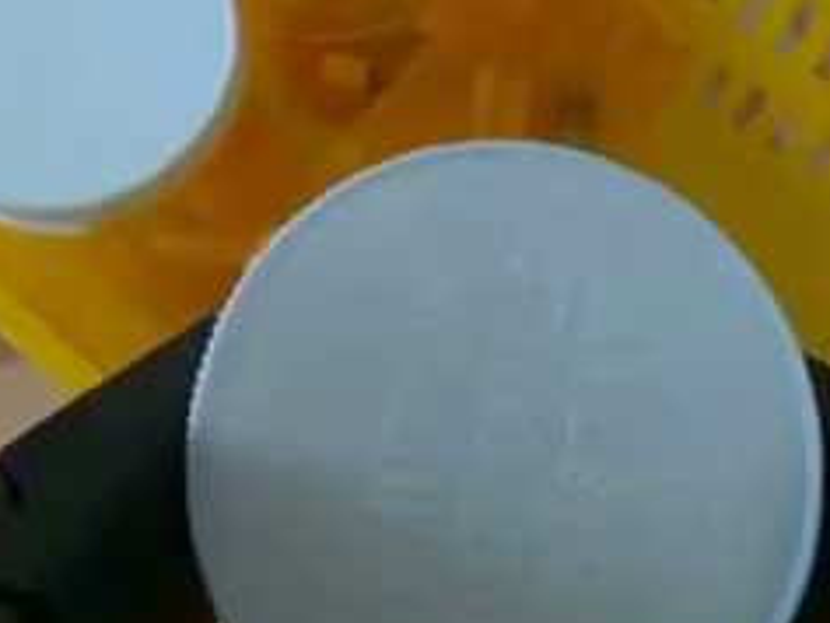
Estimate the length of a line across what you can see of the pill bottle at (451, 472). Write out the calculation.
Actual span ≈ 4.3 cm
Endpoints: (187, 472), (821, 472)
Span in pixels = 821 - 187 = 634 px
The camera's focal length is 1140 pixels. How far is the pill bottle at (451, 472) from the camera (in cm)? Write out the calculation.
Distance = focal length × actual span / span in pixels = 1140 × 4.3 / 634 = 7.7 cm
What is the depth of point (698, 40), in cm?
18.8
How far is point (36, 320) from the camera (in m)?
0.147
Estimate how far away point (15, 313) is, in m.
0.147
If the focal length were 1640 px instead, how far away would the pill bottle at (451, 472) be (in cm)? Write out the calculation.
Distance = focal length × actual span / span in pixels = 1640 × 4.3 / 634 = 11.1 cm
